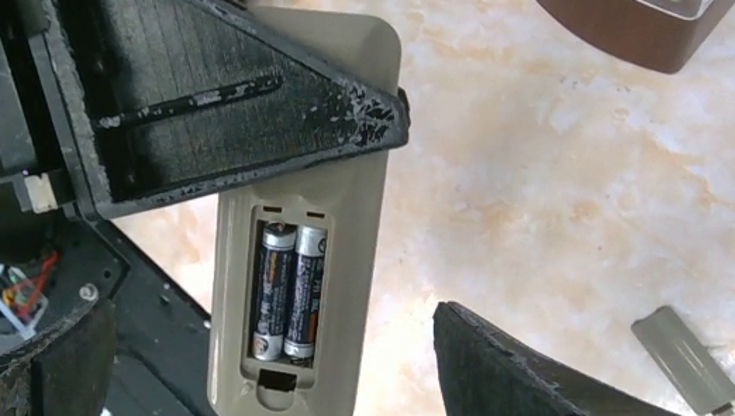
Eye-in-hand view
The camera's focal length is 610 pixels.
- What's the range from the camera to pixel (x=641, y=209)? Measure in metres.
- It's roughly 0.363 metres from the lens.
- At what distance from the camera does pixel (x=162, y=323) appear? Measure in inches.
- Around 17.5 inches.
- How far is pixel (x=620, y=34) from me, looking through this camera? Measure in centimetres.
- The depth is 34.5 centimetres.
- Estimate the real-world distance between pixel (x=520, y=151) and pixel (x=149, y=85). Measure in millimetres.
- About 270 millimetres.
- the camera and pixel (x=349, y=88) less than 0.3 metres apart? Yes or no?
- yes
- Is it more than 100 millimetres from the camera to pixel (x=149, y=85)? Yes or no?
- yes
